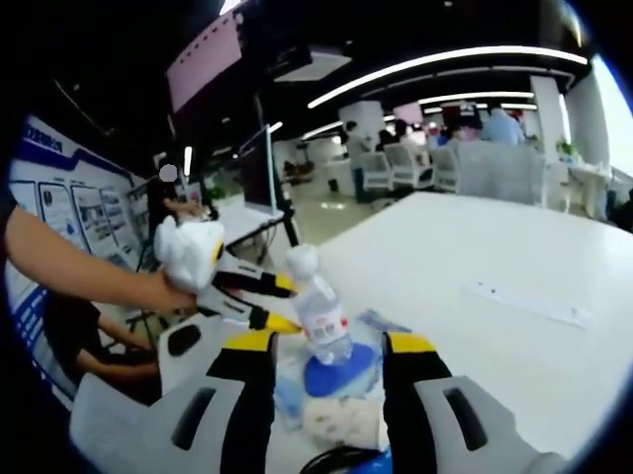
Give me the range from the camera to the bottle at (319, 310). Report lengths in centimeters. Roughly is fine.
21 cm
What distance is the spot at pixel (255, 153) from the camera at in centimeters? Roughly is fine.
57 cm
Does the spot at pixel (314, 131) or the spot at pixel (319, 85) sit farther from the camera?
the spot at pixel (314, 131)
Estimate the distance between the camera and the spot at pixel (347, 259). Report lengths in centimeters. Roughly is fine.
55 cm
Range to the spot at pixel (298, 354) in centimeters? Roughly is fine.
29 cm
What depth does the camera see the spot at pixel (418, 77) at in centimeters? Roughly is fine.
349 cm
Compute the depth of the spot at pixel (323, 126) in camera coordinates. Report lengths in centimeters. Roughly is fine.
472 cm
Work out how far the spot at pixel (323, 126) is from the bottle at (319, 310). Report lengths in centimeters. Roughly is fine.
538 cm
